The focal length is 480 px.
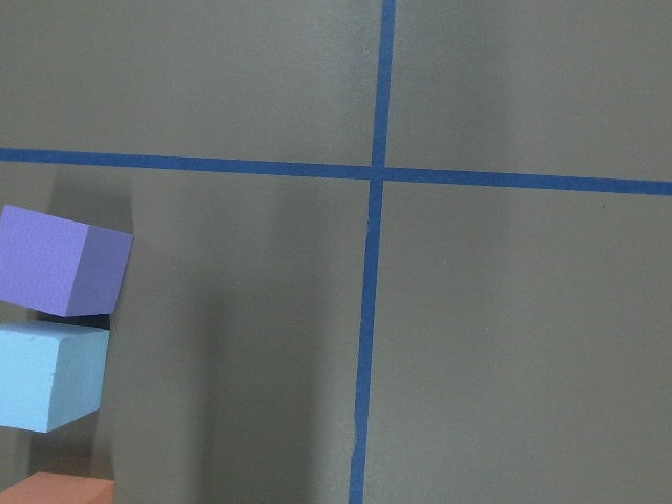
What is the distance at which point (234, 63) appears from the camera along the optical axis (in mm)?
371

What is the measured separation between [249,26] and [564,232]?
0.924ft

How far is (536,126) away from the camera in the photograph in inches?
13.94

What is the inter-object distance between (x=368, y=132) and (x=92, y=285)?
22.2 cm

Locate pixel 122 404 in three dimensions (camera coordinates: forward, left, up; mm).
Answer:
(361, 159, -115)

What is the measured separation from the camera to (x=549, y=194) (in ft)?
1.150

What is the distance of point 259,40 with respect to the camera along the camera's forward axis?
0.371 meters

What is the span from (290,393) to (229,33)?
277mm

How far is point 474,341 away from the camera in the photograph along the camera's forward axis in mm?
347

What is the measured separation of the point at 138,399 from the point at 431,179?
0.892 feet

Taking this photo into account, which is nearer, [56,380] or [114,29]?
[56,380]

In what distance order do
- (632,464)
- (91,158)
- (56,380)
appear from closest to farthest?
1. (56,380)
2. (632,464)
3. (91,158)

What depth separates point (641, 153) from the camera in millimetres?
348

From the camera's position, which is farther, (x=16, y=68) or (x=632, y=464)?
(x=16, y=68)

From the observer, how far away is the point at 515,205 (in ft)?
1.153

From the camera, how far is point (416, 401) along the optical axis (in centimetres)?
34.7

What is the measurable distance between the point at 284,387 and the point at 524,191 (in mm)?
226

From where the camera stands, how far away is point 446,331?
349 mm

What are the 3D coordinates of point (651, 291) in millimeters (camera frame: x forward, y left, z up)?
(342, -223, -29)

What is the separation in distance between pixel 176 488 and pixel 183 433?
40mm

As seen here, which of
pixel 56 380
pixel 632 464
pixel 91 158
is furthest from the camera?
pixel 91 158

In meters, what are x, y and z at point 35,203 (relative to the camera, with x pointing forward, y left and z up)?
(0.374, 0.233, 0.036)
